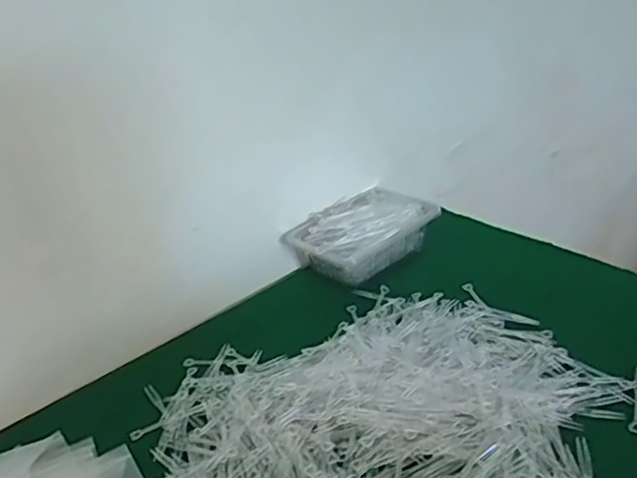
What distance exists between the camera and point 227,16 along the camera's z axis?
872 millimetres

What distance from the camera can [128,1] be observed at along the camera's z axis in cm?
86.8

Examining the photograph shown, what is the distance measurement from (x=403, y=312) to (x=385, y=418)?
172 mm

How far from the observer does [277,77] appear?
2.939ft

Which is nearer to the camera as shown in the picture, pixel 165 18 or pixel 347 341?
pixel 347 341

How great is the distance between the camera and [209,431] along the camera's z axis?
61.4 centimetres

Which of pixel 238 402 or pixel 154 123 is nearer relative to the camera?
pixel 238 402

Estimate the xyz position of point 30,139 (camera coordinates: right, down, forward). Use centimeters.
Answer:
(-38.7, -13.4, 88.8)

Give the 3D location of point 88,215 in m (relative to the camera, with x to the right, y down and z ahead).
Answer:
(-0.315, -0.032, 0.901)

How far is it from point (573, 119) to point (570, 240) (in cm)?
35.1

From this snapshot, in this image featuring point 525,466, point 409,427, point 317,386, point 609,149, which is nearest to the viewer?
point 525,466

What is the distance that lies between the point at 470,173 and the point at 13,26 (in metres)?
0.745

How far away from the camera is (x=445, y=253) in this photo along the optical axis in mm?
812

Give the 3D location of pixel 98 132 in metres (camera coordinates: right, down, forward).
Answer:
(-0.304, -0.149, 0.908)

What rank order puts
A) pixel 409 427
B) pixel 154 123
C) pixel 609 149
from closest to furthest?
pixel 409 427
pixel 154 123
pixel 609 149

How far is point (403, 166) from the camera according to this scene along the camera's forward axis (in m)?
0.940

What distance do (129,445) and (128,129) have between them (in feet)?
1.536

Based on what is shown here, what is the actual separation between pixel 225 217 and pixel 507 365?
0.478m

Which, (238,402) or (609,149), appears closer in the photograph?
(238,402)

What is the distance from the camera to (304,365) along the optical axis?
661mm

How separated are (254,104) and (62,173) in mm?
280

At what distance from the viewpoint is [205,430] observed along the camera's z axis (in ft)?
2.023

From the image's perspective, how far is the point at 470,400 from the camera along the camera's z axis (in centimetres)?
56.4
